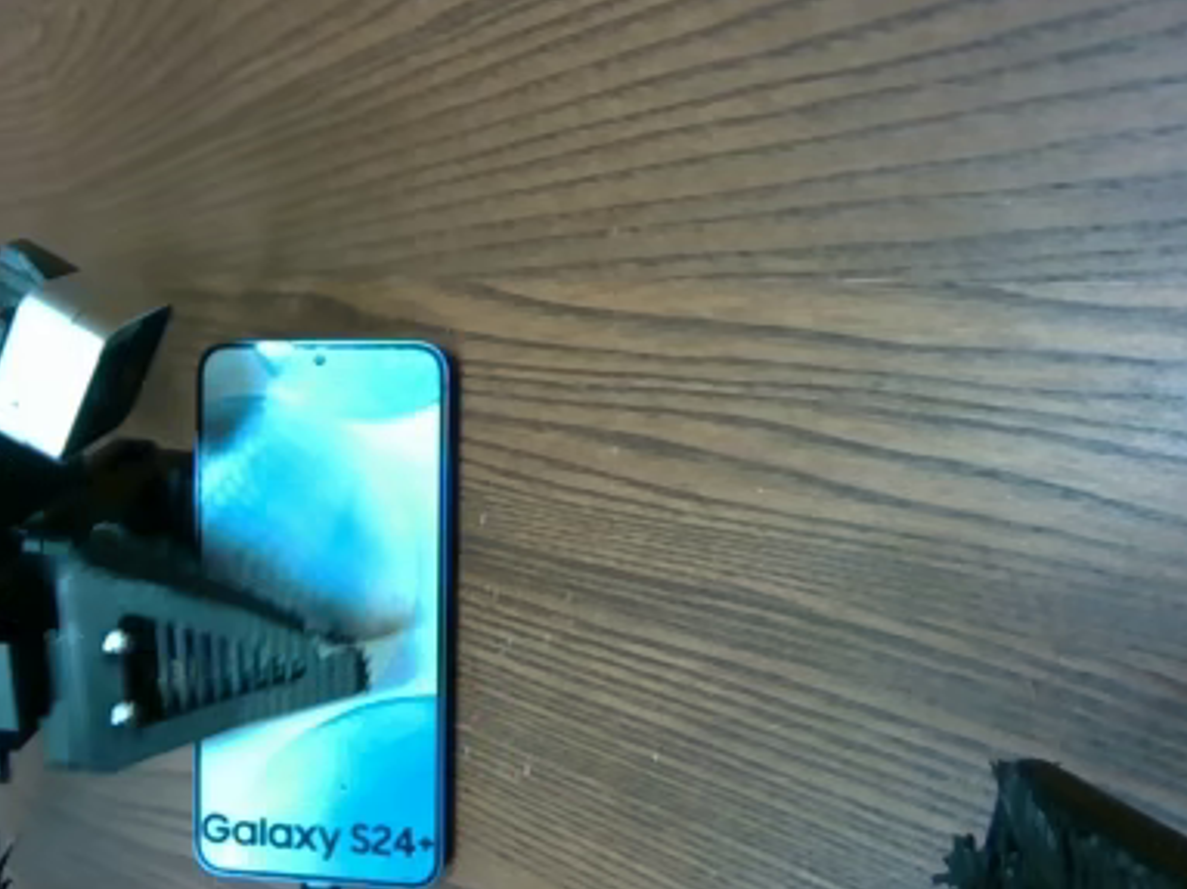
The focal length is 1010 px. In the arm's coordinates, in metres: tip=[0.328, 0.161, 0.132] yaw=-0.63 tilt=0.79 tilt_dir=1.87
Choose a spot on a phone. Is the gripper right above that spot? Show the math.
Phone: at (323, 422)
Going straight down, the gripper lands at: (943, 616)
Offset right in the picture ≈ -0.163 m
Offset up in the picture ≈ 0.040 m
Picture right, in the arm's axes = (cos(yaw), sin(yaw)) = (cos(-0.63), sin(-0.63)) = (0.808, -0.589)
Picture up, in the arm's axes = (-sin(yaw), cos(yaw)) = (0.589, 0.808)
Move = offset right · picture right + offset up · picture up = -0.163 · (0.808, -0.589) + 0.040 · (0.589, 0.808) = (-0.108, 0.128) m
Goal = tip + move = (0.328, 0.161) + (-0.108, 0.128) = (0.220, 0.289) m
Length of the move = √((-0.108)² + 0.128²) = 0.167 m
Lined up (within 0.02 m)? 0.167 ≥ 0.02, so no
